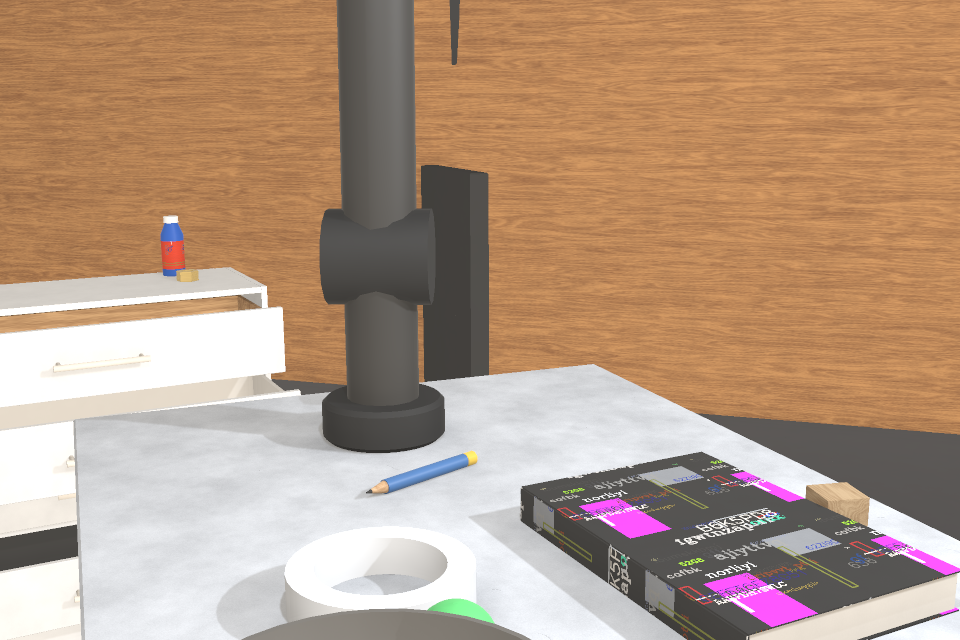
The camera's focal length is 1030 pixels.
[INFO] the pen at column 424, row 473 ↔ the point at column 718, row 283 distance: 285.3 cm
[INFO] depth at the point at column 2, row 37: 414.5 cm
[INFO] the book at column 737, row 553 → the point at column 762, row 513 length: 6.7 cm
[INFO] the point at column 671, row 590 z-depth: 56.1 cm
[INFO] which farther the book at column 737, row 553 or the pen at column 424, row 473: the pen
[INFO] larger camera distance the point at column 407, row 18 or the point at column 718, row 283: the point at column 718, row 283
